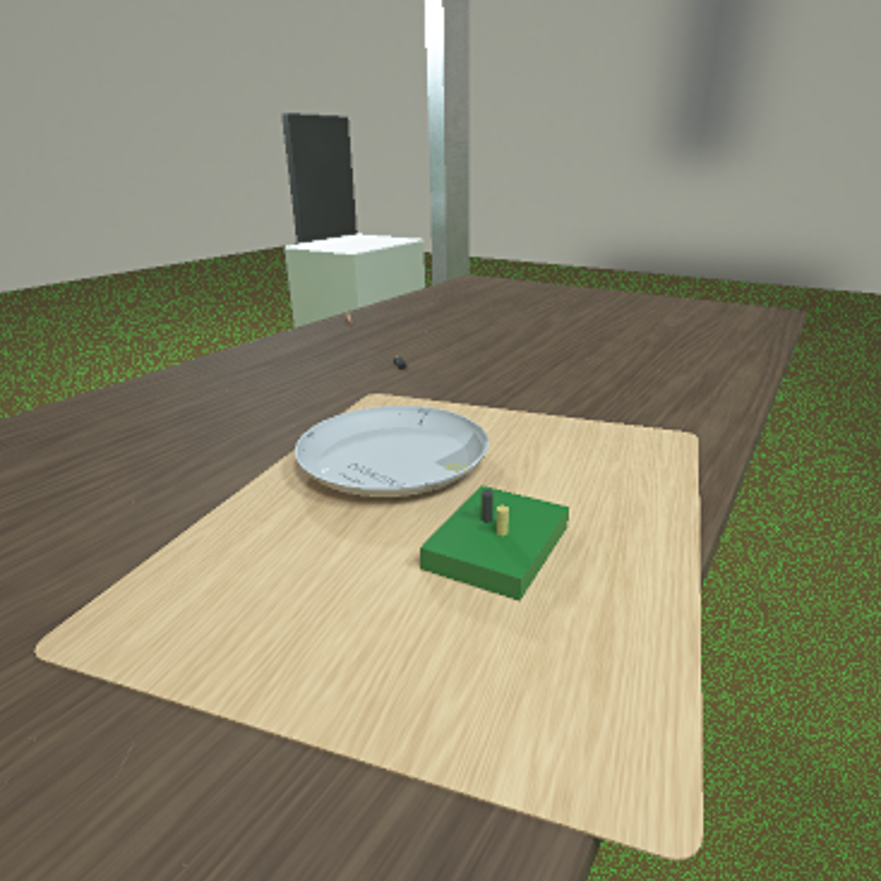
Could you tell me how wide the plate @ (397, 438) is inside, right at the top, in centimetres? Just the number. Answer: 14.7
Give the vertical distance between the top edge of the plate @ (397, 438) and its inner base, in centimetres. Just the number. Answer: 1.5
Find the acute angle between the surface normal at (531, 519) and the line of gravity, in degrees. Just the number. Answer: 0
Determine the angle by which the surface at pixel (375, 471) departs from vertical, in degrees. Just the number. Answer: 90
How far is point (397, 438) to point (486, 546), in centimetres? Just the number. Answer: 18.9
